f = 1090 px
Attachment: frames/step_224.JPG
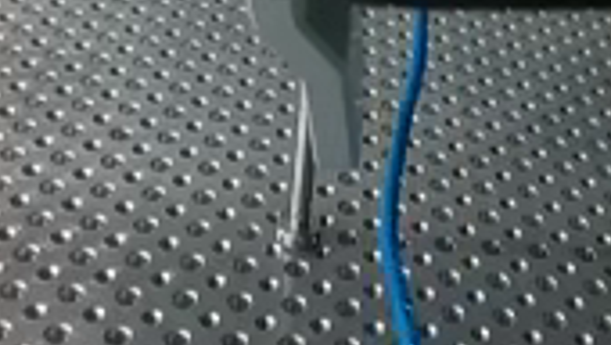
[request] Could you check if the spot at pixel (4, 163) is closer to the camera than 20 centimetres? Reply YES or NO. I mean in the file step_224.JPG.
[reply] NO
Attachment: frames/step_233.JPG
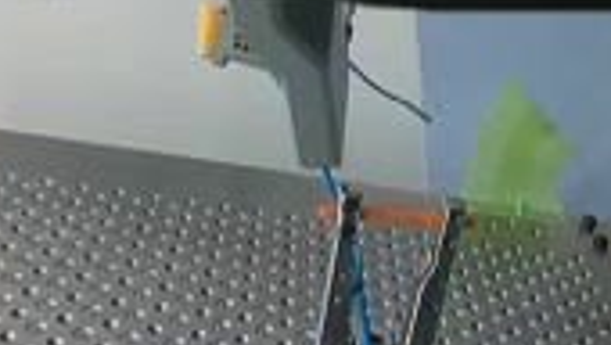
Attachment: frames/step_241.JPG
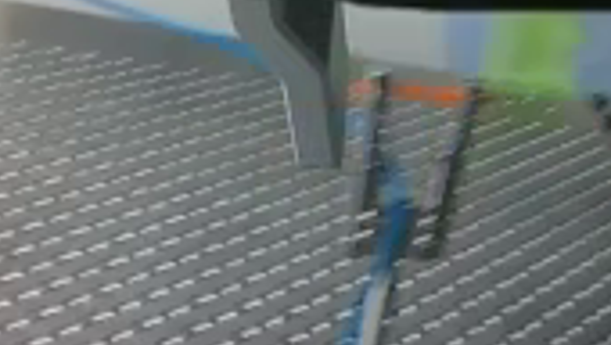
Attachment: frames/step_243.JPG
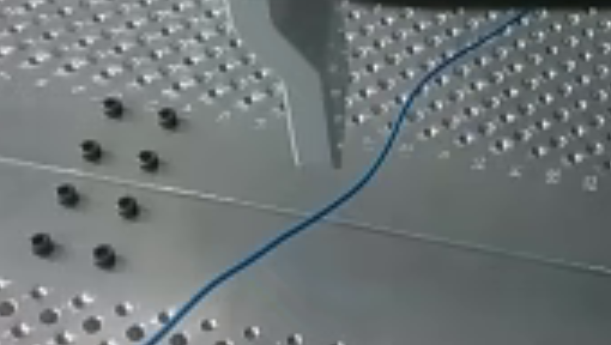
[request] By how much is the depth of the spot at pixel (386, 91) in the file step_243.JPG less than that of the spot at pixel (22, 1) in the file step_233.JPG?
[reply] 52.6 centimetres
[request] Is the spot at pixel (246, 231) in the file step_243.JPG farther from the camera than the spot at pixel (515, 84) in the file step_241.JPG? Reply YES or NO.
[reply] NO
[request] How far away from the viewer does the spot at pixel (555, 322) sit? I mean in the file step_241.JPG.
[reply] Around 51.0 centimetres
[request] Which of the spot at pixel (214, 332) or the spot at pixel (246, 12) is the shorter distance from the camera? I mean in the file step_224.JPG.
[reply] The spot at pixel (214, 332)
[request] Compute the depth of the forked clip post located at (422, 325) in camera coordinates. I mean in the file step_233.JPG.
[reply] Around 29.9 centimetres
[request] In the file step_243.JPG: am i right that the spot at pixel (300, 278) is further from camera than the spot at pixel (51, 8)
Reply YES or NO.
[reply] NO
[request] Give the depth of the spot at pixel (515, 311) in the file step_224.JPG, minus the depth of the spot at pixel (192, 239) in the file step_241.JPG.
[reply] -10.7 centimetres
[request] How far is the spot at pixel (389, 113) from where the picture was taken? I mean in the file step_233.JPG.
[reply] Around 105.0 centimetres
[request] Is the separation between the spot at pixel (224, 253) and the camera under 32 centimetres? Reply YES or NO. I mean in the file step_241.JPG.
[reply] NO
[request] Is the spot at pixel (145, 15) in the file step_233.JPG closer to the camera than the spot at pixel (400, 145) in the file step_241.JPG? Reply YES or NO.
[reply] NO
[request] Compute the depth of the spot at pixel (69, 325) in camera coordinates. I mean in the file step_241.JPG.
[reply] Around 46.1 centimetres
